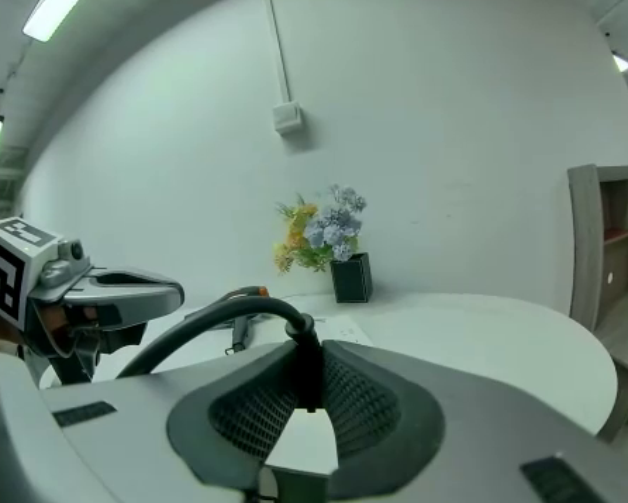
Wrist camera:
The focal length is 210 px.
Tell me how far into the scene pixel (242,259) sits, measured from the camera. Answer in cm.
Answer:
73.5 cm
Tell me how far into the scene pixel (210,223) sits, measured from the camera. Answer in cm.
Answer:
73.7 cm
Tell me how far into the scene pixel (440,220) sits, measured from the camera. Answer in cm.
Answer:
61.5 cm
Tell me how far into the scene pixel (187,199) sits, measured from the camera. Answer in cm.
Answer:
74.0 cm
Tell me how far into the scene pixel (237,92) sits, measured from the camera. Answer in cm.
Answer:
65.1 cm
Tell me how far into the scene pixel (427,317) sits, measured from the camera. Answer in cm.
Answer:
41.9 cm
